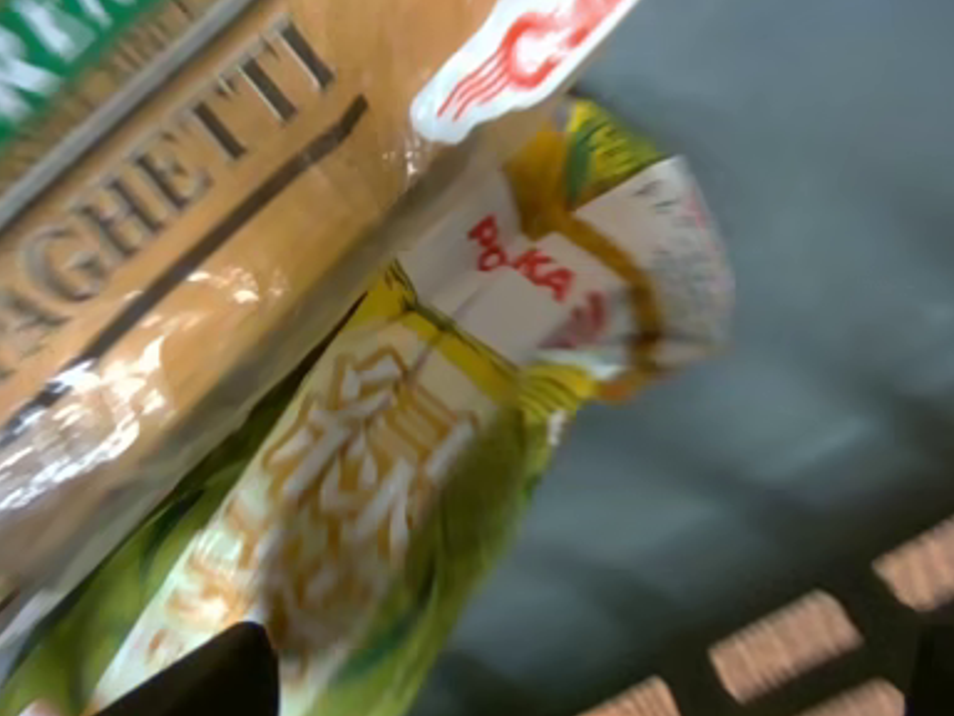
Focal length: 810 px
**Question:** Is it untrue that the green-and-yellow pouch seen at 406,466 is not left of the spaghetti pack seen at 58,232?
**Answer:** no

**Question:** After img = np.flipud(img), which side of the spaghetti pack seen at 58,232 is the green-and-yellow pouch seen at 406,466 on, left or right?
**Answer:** right

